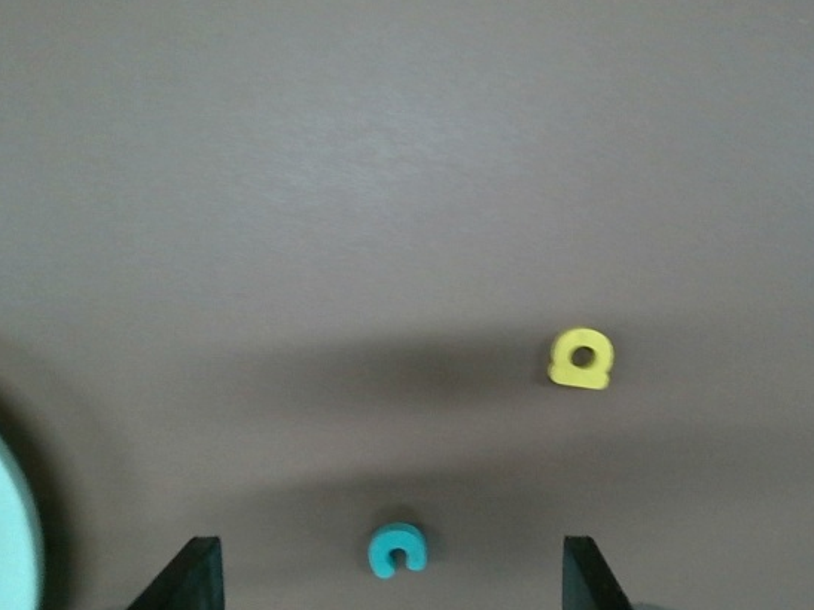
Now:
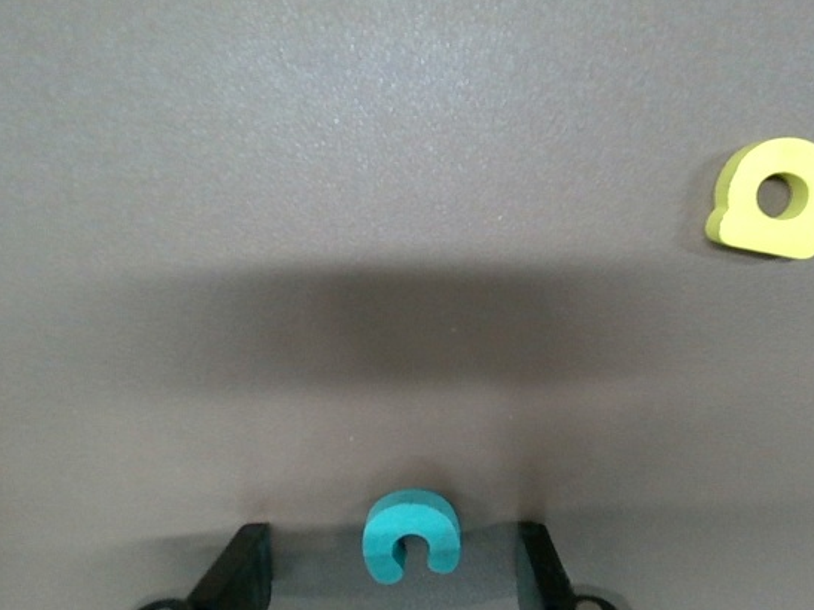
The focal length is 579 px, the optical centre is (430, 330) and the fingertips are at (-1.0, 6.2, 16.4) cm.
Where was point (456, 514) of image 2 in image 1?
[424, 537]
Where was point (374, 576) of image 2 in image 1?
[375, 572]
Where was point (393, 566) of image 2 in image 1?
[387, 566]
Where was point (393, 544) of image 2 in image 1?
[387, 554]
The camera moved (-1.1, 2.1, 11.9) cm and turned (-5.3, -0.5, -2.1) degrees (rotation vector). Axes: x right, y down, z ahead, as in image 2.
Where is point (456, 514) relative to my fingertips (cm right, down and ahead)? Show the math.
Match in image 1: (424, 537)
Lens distortion: small
Without the rotation = (424, 537) rotated by (5.3, 0.5, 2.1) degrees = (423, 478)
Disparity in y = 478 - 514 = -36 px
Pixels from centre = 478 - 330 = 148 px
Depth = (focal length * move down - pixels from centre * move ahead) / disparity = (579 * 2.1 - 148 * 11.9) / (-36) = (1215.9 - 1761.2) / (-36) = -545.3 / (-36) = 15.1 cm
Right of the camera = (x - centre x) * depth / focal length = (456 - 430) * 15.1 / 579 = 0.7 cm
Down from the camera = (y - centre y) * depth / focal length = (514 - 330) * 15.1 / 579 = 4.8 cm
From the fingertips = (right, down, depth) - fingertips = (0.7, 4.8, 15.1) - (-1.0, 6.2, 16.4) = (1.7, -1.4, -1.3) cm
Between the fingers? maybe
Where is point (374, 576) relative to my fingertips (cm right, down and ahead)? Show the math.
Match in image 1: (375, 572)
Lens distortion: small
Without the rotation = (375, 572) rotated by (5.3, 0.5, 2.1) degrees = (374, 509)
Disparity in y = 509 - 576 = -67 px
Pixels from centre = 509 - 330 = 179 px
Depth = (focal length * move down - pixels from centre * move ahead) / disparity = (579 * 2.1 - 179 * 11.9) / (-67) = (1215.9 - 2130.1) / (-67) = -914.2 / (-67) = 13.6 cm
Right of the camera = (x - centre x) * depth / focal length = (374 - 430) * 13.6 / 579 = -1.3 cm
Down from the camera = (y - centre y) * depth / focal length = (576 - 330) * 13.6 / 579 = 5.8 cm
From the fingertips = (right, down, depth) - fingertips = (-1.3, 5.8, 13.6) - (-1.0, 6.2, 16.4) = (-0.3, -0.4, -2.8) cm
Between the fingers? maybe
